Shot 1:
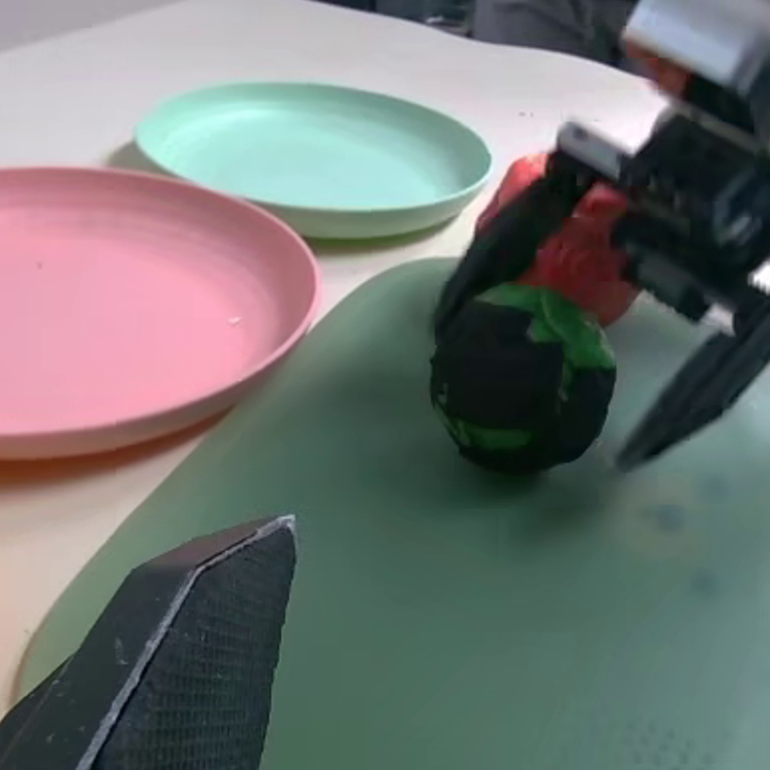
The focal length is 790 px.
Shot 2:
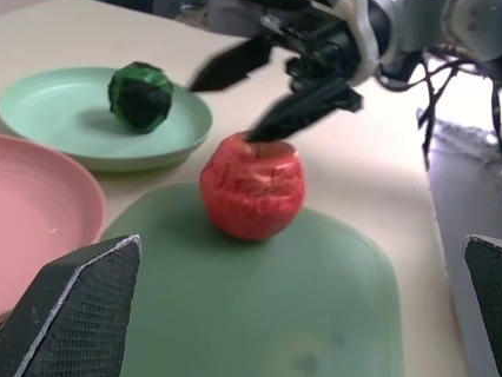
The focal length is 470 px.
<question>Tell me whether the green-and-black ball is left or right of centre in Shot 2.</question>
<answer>left</answer>
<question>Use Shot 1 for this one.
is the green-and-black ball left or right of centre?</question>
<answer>right</answer>
